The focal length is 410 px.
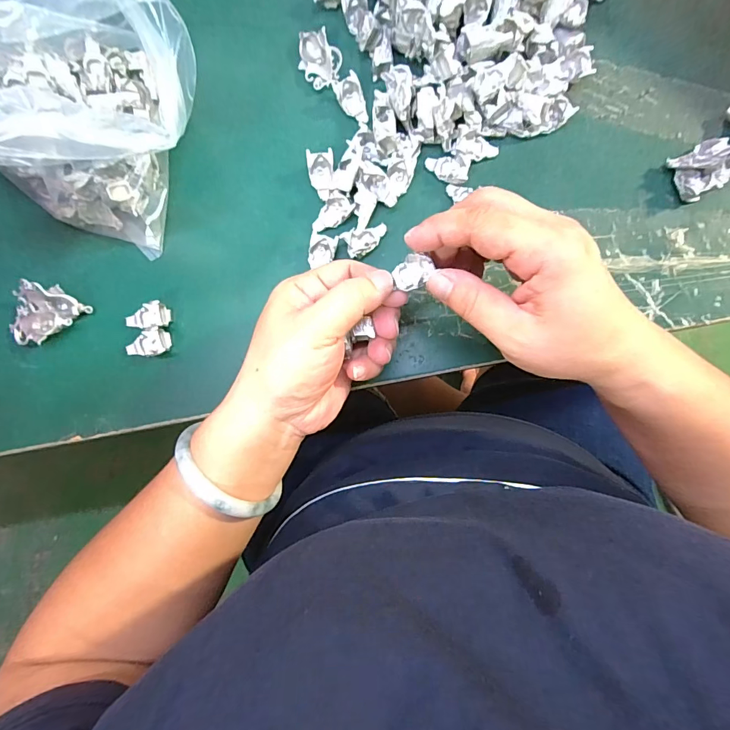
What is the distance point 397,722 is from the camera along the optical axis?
0.405ft

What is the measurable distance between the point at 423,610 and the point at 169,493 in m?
0.150

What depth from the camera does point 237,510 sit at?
22.1 centimetres

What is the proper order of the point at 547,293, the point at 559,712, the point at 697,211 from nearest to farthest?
the point at 559,712 → the point at 547,293 → the point at 697,211

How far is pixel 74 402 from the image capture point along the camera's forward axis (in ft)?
0.948

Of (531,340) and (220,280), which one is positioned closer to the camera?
(531,340)

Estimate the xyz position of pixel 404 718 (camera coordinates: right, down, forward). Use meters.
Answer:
(0.012, 0.106, 0.124)

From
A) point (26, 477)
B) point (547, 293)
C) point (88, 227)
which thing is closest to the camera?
point (547, 293)

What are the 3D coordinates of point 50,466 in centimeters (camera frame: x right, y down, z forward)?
(-82.1, 26.6, 107.2)

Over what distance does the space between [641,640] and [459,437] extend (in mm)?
194

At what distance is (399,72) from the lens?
28.3 cm

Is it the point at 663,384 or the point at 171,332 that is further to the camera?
the point at 171,332

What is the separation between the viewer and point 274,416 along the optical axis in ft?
0.694

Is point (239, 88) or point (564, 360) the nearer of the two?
point (564, 360)

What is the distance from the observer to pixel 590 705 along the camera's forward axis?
0.127 m

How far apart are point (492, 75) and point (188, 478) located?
1.018 ft

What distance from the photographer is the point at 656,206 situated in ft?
0.900

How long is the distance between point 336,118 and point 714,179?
0.827 feet

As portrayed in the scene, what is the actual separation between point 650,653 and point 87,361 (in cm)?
34.3

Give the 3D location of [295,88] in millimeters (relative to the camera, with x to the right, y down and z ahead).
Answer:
(-52, -204, 303)

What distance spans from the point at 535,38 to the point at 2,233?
16.07 inches

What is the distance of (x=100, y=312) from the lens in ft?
0.963

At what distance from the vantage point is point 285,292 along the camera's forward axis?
226mm
